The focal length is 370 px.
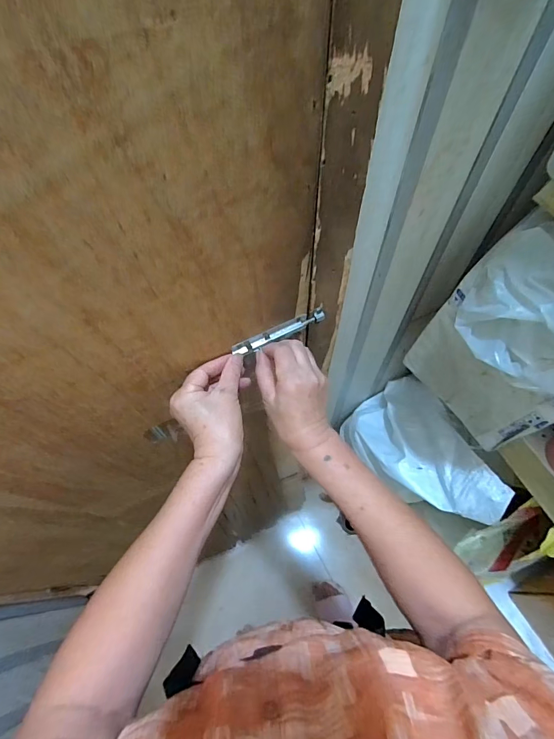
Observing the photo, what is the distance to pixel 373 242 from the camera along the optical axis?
0.41 m

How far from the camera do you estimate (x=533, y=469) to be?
0.59 meters

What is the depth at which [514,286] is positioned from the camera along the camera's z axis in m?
0.37

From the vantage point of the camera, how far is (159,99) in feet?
0.64

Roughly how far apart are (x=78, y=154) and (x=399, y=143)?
0.25 meters

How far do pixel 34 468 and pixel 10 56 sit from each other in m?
0.39

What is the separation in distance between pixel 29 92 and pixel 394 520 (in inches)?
15.80

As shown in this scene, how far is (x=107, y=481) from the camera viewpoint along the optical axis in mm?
550

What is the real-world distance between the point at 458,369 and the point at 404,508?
26.2cm

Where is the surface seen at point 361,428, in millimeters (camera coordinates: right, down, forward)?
(185, 130, 819)

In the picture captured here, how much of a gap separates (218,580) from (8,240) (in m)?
1.23

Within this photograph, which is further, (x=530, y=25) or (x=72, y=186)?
(x=530, y=25)

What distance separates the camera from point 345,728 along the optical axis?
0.23m

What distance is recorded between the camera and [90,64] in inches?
6.66

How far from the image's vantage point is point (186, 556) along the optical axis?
34.1cm

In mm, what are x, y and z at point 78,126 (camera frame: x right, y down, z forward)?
(-99, -121, 186)

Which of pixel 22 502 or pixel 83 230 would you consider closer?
pixel 83 230

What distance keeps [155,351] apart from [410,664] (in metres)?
0.32

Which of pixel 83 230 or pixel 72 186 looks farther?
pixel 83 230

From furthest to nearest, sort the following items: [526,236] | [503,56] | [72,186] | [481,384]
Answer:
1. [481,384]
2. [526,236]
3. [503,56]
4. [72,186]

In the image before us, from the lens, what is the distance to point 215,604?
1172mm

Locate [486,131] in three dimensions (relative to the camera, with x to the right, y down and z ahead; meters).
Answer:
(0.198, -0.226, 0.355)

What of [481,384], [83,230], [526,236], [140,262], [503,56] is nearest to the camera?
[83,230]
